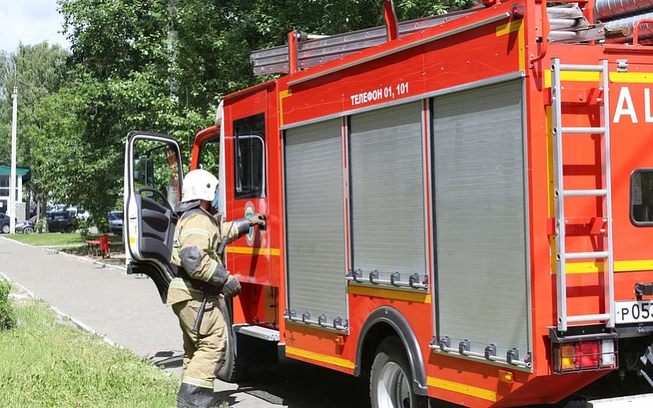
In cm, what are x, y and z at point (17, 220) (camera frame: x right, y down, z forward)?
(-2375, 127, 6084)

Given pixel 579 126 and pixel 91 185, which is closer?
pixel 579 126

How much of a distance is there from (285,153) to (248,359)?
2.45 m

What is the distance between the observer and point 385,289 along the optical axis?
5.84 meters

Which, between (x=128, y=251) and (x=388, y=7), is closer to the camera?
(x=388, y=7)

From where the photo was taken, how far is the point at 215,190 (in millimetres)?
6730

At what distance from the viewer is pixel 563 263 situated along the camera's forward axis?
440cm

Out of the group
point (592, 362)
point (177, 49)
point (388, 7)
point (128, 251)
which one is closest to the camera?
point (592, 362)

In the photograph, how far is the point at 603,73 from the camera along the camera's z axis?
15.0 feet

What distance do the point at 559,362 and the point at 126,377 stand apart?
457 cm

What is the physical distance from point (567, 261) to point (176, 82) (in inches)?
551

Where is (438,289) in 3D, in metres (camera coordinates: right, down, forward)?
(0.74, 0.57, 5.24)

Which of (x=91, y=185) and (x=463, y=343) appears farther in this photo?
(x=91, y=185)

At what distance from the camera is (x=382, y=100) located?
5.90 m

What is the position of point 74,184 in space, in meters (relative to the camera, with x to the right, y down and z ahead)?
(-9.33, -0.73, 29.28)

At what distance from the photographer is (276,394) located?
8258 millimetres

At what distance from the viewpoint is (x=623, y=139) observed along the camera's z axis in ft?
15.4

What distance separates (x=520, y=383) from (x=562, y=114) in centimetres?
156

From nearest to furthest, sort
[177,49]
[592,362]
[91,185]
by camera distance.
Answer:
[592,362], [177,49], [91,185]

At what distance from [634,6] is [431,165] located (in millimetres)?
2550

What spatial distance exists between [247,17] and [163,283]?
7.64 metres

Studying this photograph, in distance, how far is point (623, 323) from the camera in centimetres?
455

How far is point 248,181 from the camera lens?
7.99 m
